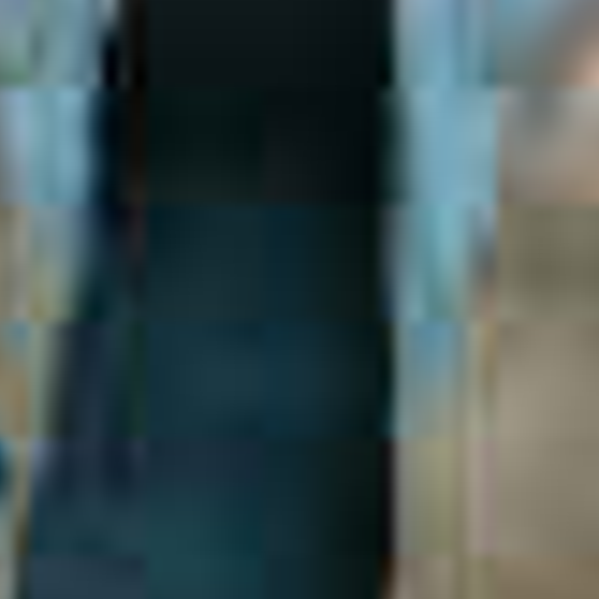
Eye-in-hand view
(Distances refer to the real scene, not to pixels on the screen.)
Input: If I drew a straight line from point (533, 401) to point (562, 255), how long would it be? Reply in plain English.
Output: Estimated: 35 mm.
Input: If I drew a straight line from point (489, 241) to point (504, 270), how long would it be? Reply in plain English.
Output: Estimated: 9 mm.
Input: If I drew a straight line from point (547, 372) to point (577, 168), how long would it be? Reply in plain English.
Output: Estimated: 51 mm.
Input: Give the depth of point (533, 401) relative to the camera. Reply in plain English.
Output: Roughly 298 mm.
